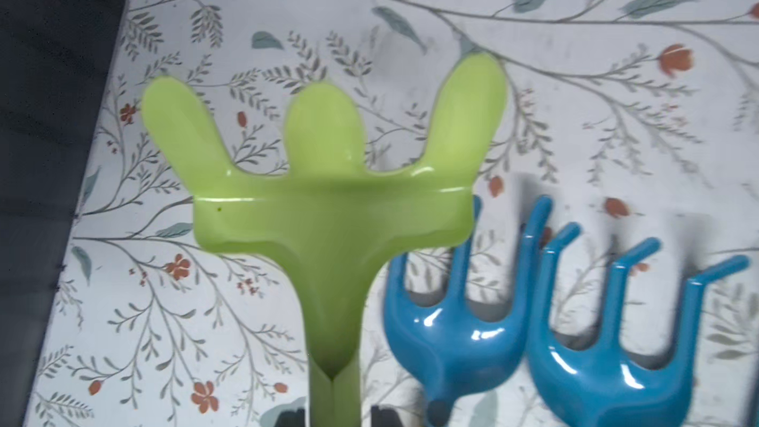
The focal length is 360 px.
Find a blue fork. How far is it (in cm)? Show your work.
Position in the image: (460, 352)
Endpoints: (385, 329), (521, 355)
Size in pixels = sqrt((521 - 385)^2 + (355 - 329)^2) = 138 px
True size: about 6.8 cm
Depth = focal length * true size / size in pixels = 360 * 6.8 / 138 = 17.7 cm
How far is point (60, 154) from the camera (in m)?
0.288
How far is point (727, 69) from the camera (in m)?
0.174
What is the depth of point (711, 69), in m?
0.176
